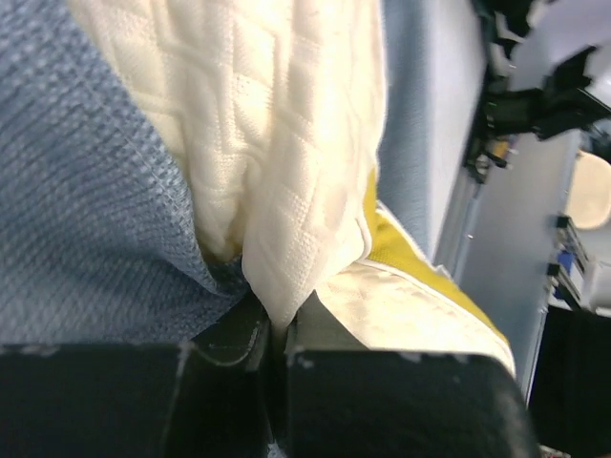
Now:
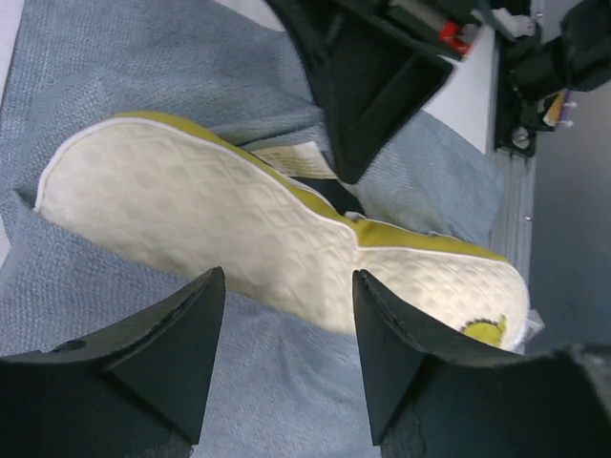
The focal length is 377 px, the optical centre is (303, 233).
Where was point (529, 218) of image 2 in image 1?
[471, 237]
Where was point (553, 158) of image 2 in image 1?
[492, 189]
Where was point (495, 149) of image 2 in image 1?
[464, 165]
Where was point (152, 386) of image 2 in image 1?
on the gripper
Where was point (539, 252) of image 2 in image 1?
[469, 266]
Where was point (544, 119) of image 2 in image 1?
[497, 155]
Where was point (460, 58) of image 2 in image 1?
moved
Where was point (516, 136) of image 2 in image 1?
[478, 161]
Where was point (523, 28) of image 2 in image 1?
[504, 68]
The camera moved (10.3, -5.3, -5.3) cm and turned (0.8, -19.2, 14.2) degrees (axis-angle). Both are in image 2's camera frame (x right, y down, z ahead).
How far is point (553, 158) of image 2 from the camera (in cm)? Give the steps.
Match in image 1: (492, 189)
Lens distortion: small
With the camera's turn undone = (492, 189) rotated by (-0.8, 19.2, -14.2) degrees = (665, 108)
Disparity in x = 665 - 553 = 112 px
Pixels from centre = 665 - 303 = 362 px
Depth = (focal length * move right - pixels from centre * move ahead) / disparity = (377 * 10.3 - 362 * (-5.3)) / 112 = (3883.1 - (-1918.6)) / 112 = 5801.7 / 112 = 51.8 cm
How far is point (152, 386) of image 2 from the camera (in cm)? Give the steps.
Match in image 1: it moves with the camera, so can't triangulate
Estimated depth ≈ 7.8 cm
